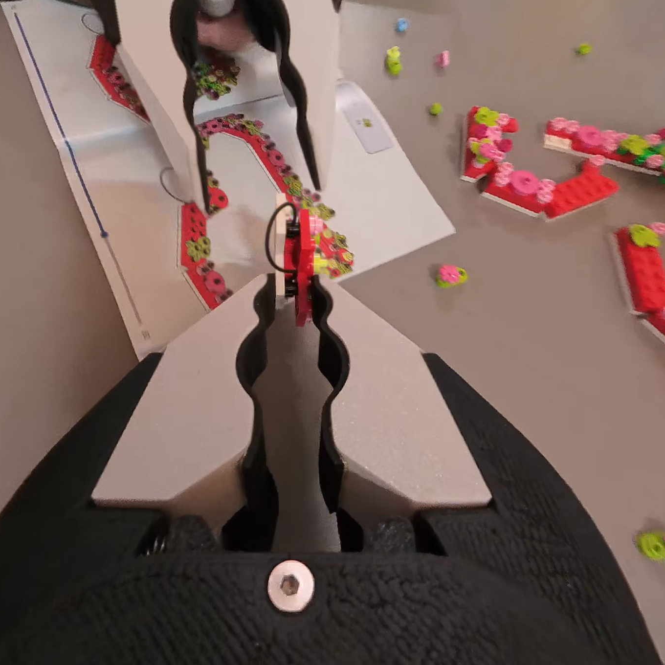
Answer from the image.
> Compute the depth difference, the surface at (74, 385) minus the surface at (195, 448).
Looks like 3.0 inches.
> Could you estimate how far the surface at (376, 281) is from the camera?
Around 7.7 inches.
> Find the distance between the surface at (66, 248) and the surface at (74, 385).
roughly 2.6 inches
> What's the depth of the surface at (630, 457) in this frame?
7.5 inches, roughly.
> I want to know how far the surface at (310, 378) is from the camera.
The depth is 6.7 inches.
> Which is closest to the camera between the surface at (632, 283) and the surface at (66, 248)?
That would be the surface at (66, 248).
